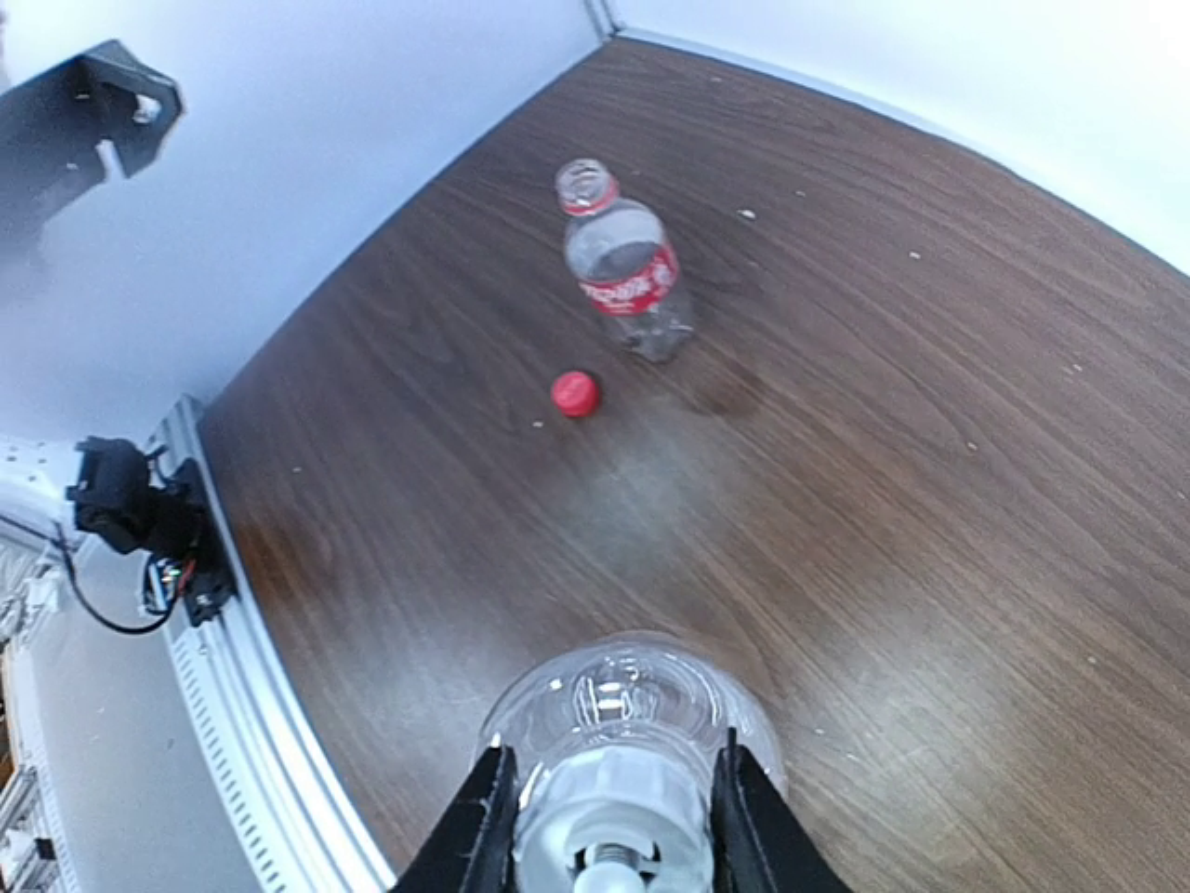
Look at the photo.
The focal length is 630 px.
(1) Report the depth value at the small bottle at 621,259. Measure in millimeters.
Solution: approx. 355 mm
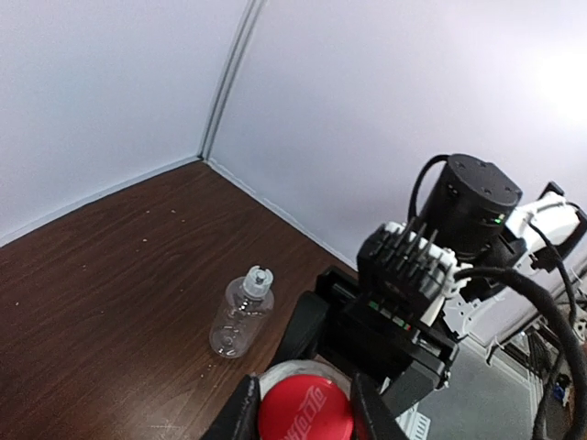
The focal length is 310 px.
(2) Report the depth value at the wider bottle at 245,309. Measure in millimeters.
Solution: approx. 385 mm
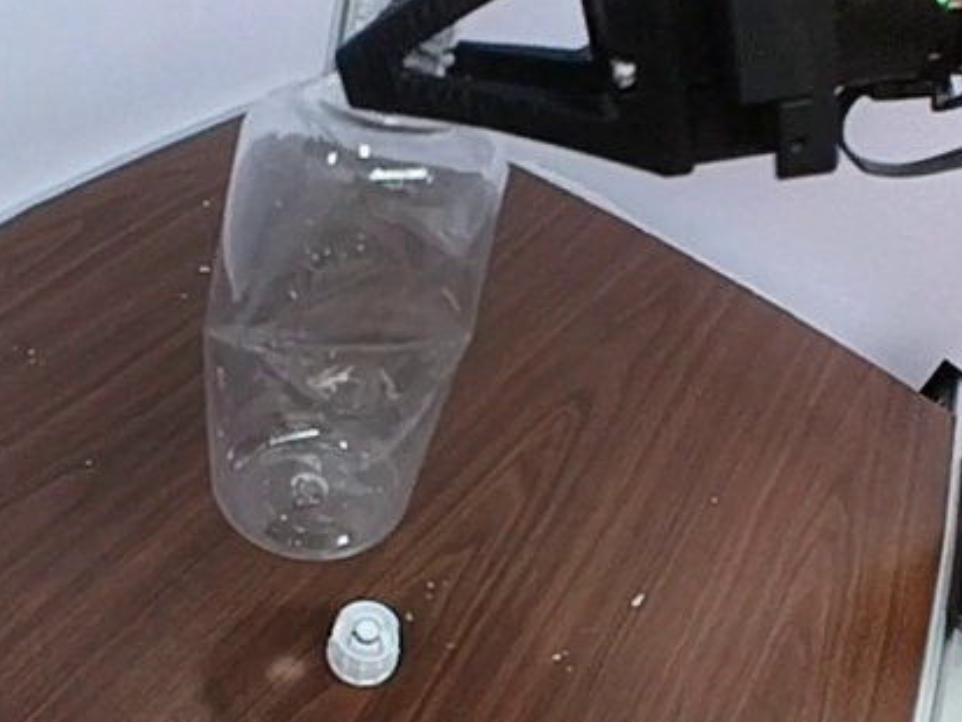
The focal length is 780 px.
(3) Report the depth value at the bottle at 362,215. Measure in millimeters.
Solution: approx. 181 mm
